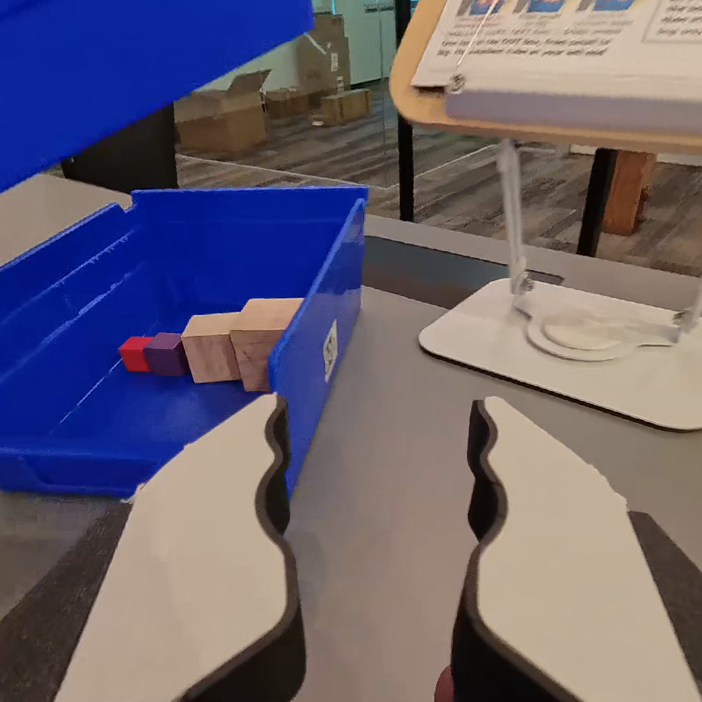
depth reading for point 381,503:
30.0 centimeters
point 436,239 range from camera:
66.7 centimeters
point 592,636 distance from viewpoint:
6.3 centimeters
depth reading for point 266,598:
7.0 centimeters
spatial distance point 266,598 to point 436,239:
62.8 centimeters
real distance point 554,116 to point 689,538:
25.2 centimeters
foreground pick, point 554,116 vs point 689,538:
Point 689,538
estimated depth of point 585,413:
35.6 centimeters
